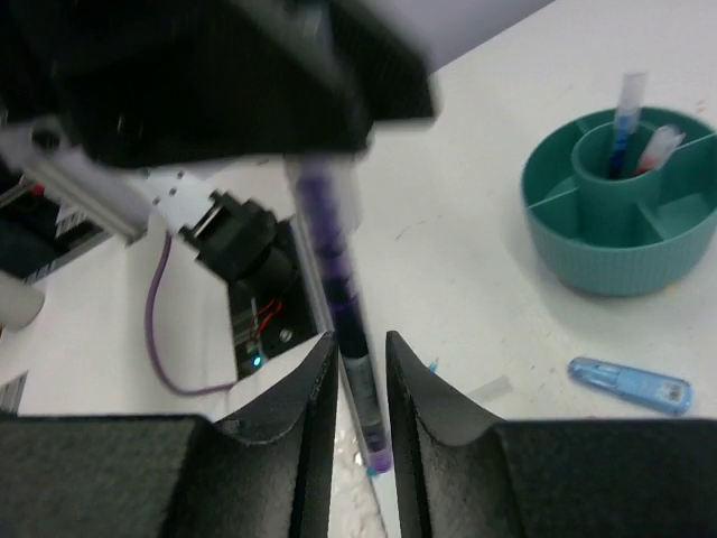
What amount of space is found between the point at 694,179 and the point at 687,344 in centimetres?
13.6

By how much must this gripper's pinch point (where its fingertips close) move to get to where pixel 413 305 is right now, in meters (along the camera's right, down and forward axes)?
(0.051, 0.014, 0.322)

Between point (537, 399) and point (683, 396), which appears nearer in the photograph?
point (683, 396)

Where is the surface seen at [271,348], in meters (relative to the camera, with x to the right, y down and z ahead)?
(-0.111, 0.083, 0.510)

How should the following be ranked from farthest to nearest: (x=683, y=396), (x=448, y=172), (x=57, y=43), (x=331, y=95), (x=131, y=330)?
(x=131, y=330) → (x=448, y=172) → (x=683, y=396) → (x=57, y=43) → (x=331, y=95)

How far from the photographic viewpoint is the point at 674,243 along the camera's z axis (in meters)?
0.30

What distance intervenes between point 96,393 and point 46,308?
0.28 m

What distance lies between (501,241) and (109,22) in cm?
42.9

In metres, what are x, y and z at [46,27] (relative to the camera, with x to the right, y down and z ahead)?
(-0.068, -0.053, 0.092)

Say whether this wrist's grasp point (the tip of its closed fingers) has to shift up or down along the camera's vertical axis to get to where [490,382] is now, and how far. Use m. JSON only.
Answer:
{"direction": "down", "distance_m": 0.079}

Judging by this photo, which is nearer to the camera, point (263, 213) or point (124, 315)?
point (263, 213)

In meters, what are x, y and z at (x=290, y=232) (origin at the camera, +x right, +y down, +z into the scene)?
(-0.104, -0.059, 0.601)

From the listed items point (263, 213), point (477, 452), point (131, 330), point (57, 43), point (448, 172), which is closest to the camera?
point (477, 452)

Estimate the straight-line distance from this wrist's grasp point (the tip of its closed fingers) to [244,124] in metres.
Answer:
0.09

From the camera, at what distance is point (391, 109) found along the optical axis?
0.252 feet

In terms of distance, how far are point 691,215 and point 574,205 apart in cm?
10.3

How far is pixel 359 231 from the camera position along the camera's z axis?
561 mm

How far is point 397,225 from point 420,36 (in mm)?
331

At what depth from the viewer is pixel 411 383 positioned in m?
0.09

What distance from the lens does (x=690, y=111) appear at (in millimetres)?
454

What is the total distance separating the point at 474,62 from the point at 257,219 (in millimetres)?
412

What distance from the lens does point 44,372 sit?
677 millimetres

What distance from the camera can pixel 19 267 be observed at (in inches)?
48.30

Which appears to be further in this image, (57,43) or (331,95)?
(57,43)

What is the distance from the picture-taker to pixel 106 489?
0.03 meters

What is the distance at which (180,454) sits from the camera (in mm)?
32

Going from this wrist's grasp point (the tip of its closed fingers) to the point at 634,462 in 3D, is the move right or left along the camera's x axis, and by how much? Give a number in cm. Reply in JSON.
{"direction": "right", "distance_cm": 2.1}
